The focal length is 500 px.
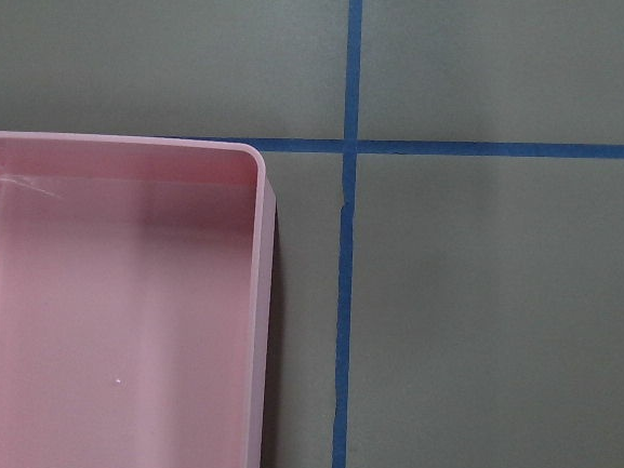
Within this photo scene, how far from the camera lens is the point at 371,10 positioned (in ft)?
1.261

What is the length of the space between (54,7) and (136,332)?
0.876ft

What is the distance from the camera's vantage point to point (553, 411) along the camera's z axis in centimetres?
36.4

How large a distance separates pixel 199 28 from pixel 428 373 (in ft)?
1.044

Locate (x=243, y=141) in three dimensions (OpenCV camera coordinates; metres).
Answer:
(-0.053, -0.072, 0.388)

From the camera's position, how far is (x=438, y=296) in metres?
0.373

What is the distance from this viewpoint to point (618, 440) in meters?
0.360

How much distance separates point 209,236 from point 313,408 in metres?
0.152

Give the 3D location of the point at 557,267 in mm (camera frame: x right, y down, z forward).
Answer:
(182, 25, 368)

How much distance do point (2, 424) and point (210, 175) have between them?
0.256 metres

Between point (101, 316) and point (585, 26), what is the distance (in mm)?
428

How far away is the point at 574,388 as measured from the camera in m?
0.364

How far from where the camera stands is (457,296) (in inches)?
14.65

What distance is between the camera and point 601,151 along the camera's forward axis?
1.210 ft

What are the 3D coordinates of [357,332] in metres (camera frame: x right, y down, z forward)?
(0.034, 0.074, 0.376)

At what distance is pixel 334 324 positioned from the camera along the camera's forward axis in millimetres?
377

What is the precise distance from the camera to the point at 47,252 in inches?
15.43

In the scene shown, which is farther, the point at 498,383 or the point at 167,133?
the point at 167,133
